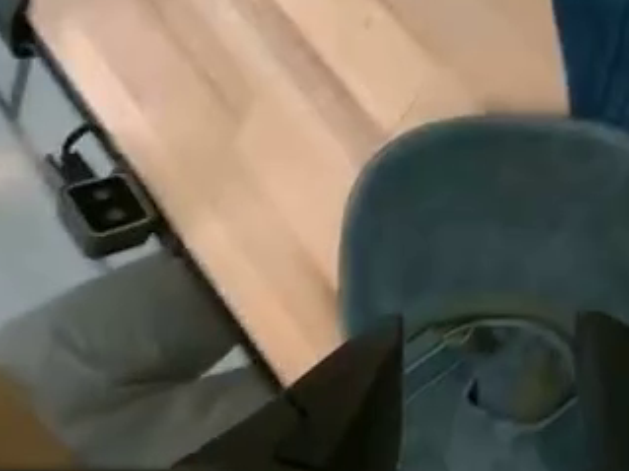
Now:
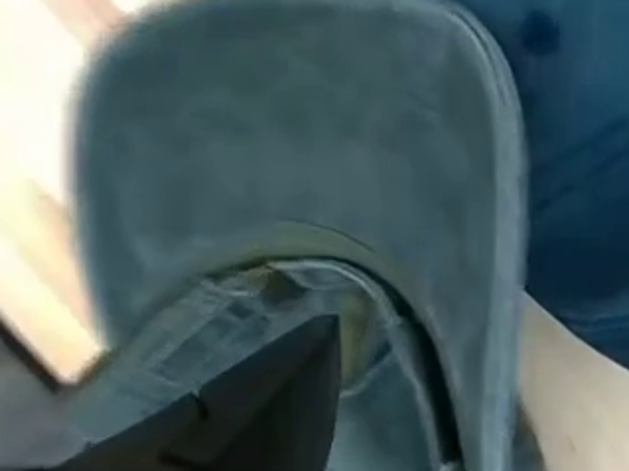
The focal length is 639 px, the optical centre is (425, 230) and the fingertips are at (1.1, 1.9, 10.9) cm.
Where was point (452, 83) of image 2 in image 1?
out of view
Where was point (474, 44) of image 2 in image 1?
out of view
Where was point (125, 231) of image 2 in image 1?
[377, 292]
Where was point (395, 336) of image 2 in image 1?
[579, 386]
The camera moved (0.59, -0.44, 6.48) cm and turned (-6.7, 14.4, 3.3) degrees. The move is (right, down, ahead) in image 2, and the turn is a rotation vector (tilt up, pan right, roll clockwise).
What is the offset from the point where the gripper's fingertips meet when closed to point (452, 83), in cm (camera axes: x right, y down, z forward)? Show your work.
Match in image 1: out of view, so can't triangulate
Estimated depth ≈ 15.4 cm
Right of the camera = (x - centre x) * depth / focal length = (452 - 425) * 15.4 / 639 = 0.7 cm
Down from the camera = (y - centre y) * depth / focal length = (83 - 230) * 15.4 / 639 = -3.5 cm
From the fingertips = (right, down, depth) - fingertips = (0.7, -3.5, 15.4) - (1.1, 1.9, 10.9) = (-0.4, -5.4, 4.5) cm
Would closing now pinch that exact spot? no
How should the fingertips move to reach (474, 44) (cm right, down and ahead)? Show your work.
Match in image 1: out of view, so can't triangulate
Estimated depth ≈ 14.2 cm
Right of the camera = (x - centre x) * depth / focal length = (474 - 425) * 14.2 / 639 = 1.1 cm
Down from the camera = (y - centre y) * depth / focal length = (44 - 230) * 14.2 / 639 = -4.1 cm
From the fingertips = (right, down, depth) - fingertips = (1.1, -4.1, 14.2) - (1.1, 1.9, 10.9) = (0.0, -6.0, 3.3) cm
Would closing now pinch that exact spot? no
